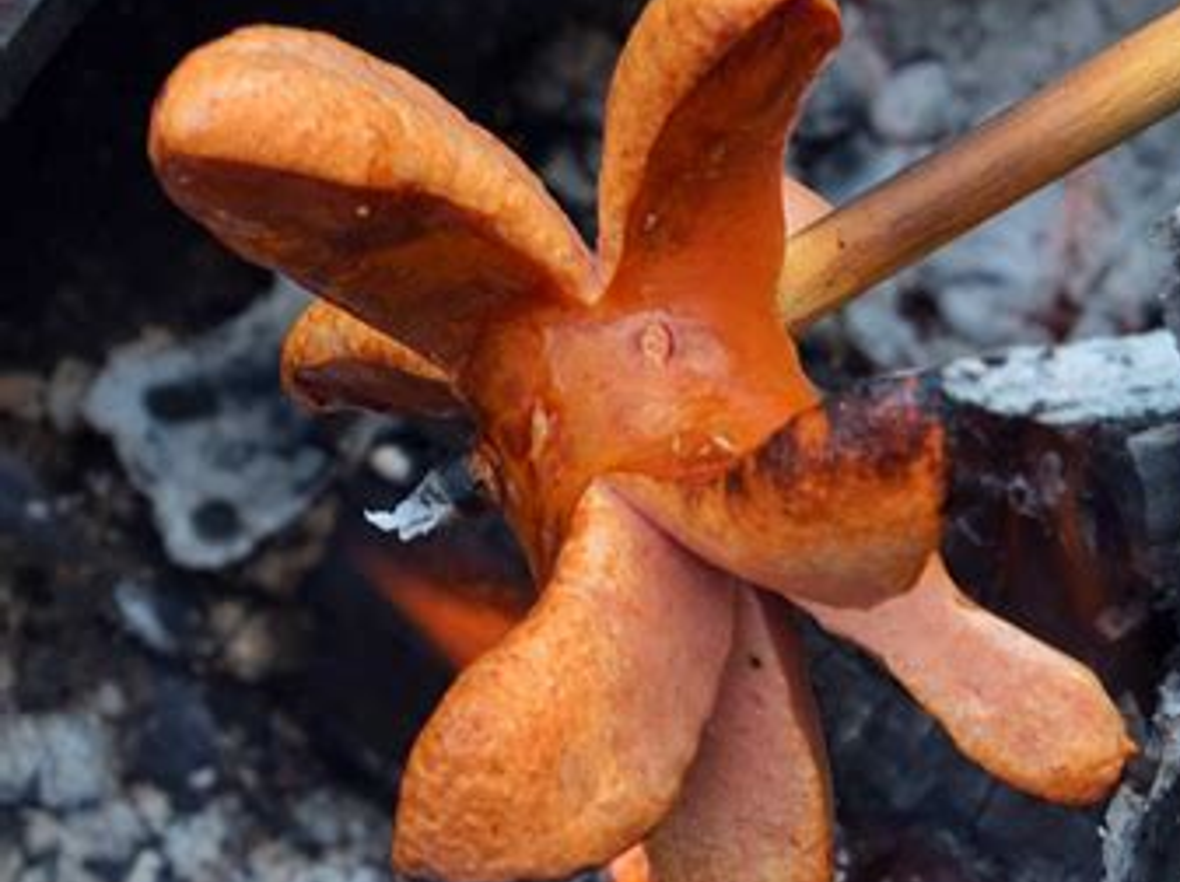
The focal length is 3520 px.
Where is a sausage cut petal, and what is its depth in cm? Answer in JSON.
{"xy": [362, 187], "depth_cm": 30.5}
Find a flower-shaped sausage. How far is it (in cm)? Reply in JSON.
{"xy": [635, 446], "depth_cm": 32.8}
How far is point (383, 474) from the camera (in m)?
0.489
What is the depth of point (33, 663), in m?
0.488
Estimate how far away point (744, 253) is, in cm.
33.2
